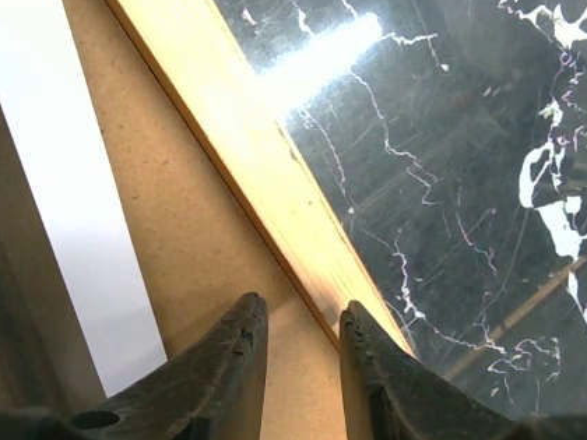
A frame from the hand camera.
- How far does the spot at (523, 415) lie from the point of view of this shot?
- 23.1 cm.
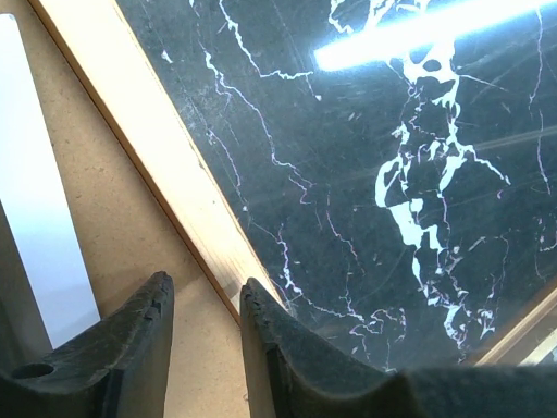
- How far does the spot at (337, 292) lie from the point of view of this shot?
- 21.0 cm.
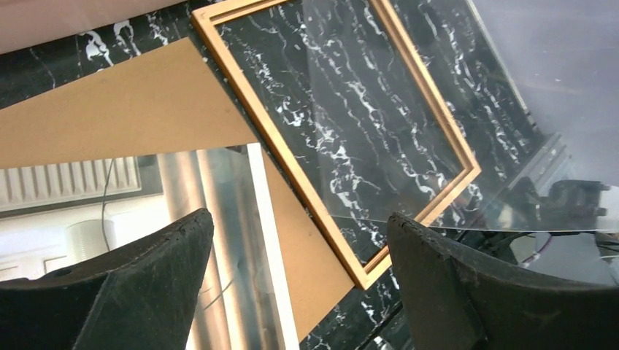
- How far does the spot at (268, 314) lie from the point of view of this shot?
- 39.1 cm.
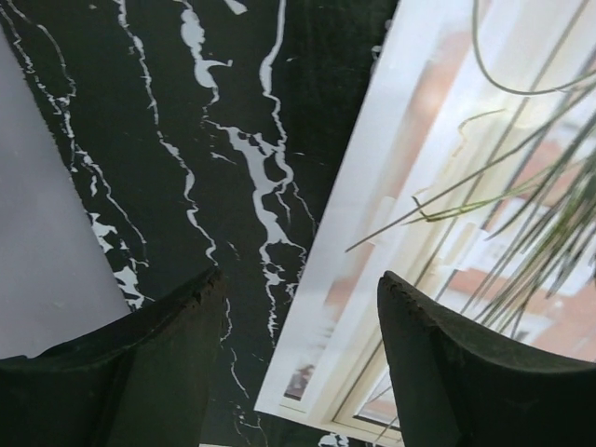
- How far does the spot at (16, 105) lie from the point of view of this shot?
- 17.7 cm.
